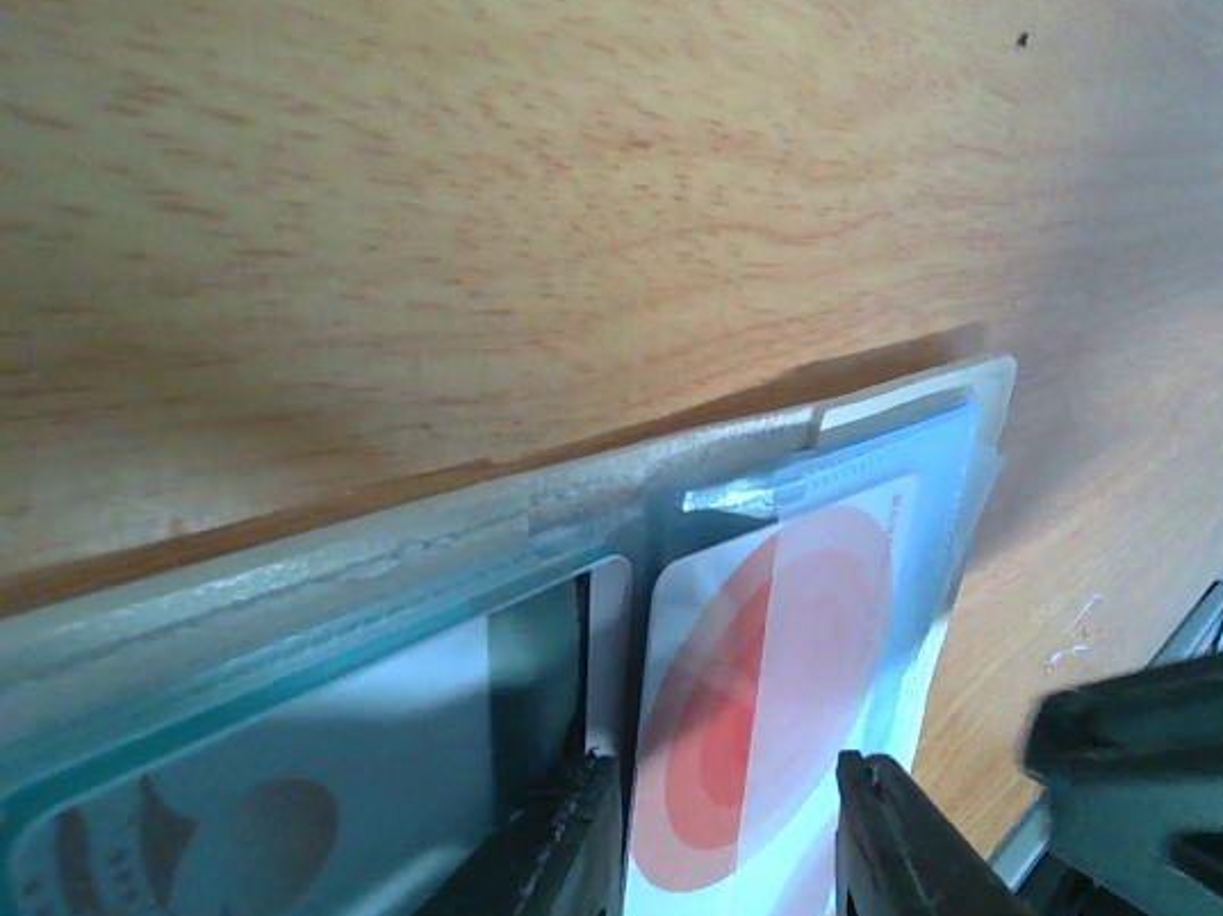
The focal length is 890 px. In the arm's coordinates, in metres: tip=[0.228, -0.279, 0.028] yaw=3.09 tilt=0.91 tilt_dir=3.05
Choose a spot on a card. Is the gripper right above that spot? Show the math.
Card: pixel (766, 677)
Spot straight below the gripper: (662, 763)
Error right in the picture: about 0.018 m
Error up in the picture: about 0.001 m
Picture right, in the arm's axes = (cos(yaw), sin(yaw)) = (cos(3.09), sin(3.09)) = (-0.999, 0.052)
Picture up, in the arm's axes = (-sin(yaw), cos(yaw)) = (-0.052, -0.999)
Move = error right * picture right + error up * picture up = 0.018 * (-0.999, 0.052) + 0.001 * (-0.052, -0.999) = (-0.018, 0.000) m
Goal = tip + move = (0.228, -0.279) + (-0.018, 0.000) = (0.210, -0.279) m
Distance to move = sqrt((-0.018)^2 + 0.000^2) = 0.018 m
Lined up (within 0.02 m)? 0.018 < 0.02, so yes
